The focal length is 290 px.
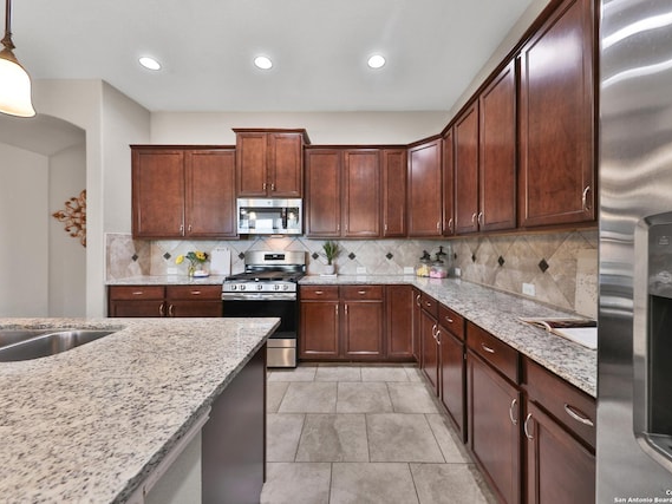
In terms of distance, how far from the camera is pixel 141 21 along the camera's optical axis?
2291mm

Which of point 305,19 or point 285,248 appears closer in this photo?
point 305,19

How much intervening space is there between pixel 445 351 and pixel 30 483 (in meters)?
2.16

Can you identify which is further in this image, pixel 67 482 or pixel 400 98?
pixel 400 98

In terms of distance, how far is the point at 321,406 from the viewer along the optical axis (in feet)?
7.84

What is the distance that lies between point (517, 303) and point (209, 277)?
10.1 feet

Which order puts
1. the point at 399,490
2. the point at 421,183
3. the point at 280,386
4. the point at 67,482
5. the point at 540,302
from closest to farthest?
the point at 67,482, the point at 399,490, the point at 540,302, the point at 280,386, the point at 421,183

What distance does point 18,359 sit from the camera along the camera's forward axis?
4.20 feet

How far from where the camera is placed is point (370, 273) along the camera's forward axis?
3761 mm

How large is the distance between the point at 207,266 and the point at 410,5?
3.40 metres

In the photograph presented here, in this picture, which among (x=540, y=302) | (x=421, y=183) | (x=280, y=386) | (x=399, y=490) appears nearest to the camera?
(x=399, y=490)

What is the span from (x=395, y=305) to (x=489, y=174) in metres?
1.68

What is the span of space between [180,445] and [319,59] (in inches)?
118

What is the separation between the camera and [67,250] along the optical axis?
13.1 ft

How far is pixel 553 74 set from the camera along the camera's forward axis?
1.36m

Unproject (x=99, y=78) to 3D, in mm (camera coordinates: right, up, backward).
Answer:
(-2449, 1797, -3043)

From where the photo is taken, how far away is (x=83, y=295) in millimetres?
4039

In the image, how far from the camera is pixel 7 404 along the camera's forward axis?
26.6 inches

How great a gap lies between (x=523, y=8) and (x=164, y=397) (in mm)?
3055

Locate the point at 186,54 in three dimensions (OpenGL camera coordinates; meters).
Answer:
(-1.37, 1.79, -2.67)

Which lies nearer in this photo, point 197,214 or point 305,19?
point 305,19

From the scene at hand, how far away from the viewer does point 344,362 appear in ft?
10.6

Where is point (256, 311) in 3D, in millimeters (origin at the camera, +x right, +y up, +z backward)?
(-832, -623, -3073)
